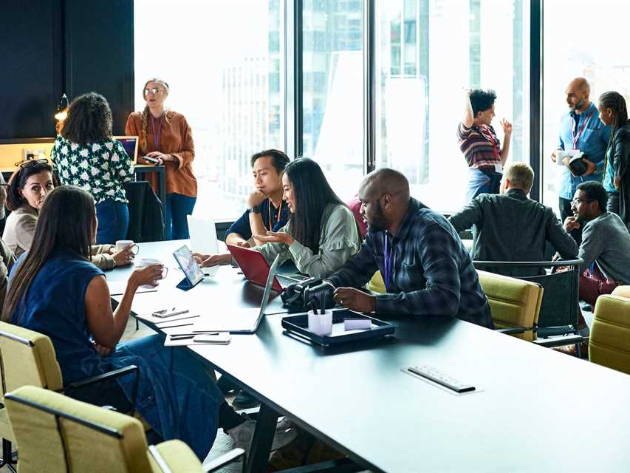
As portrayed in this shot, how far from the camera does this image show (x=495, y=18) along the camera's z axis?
8644 mm

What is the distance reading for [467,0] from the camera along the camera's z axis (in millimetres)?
8793

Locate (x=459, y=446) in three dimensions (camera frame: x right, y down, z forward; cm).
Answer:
(32, 47, 200)

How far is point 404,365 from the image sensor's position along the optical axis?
8.80ft

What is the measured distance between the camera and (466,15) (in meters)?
8.82

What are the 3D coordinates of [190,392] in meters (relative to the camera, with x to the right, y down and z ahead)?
(-0.45, 0.56, 3.26)

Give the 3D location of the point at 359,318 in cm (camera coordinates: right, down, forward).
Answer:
(16, 29, 316)

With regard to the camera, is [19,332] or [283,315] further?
[283,315]

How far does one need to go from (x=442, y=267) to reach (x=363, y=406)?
122cm

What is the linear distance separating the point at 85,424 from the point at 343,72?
7561 millimetres

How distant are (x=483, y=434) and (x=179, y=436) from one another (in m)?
1.45

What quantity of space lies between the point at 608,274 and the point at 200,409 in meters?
3.11

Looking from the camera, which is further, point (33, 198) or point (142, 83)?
point (142, 83)

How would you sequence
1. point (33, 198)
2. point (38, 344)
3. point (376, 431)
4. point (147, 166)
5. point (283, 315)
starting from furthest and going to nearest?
point (147, 166)
point (33, 198)
point (283, 315)
point (38, 344)
point (376, 431)

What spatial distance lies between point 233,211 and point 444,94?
243 cm

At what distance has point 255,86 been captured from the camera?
8.98 metres

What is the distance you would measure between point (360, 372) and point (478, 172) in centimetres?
509

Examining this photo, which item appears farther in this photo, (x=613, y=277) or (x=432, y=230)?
(x=613, y=277)

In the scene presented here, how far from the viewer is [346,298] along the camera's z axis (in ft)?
10.8

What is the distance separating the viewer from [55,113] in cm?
776

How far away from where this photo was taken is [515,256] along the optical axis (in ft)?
17.4

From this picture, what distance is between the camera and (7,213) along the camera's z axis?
24.7 ft

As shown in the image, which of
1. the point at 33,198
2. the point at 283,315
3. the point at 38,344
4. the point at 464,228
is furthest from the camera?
the point at 464,228
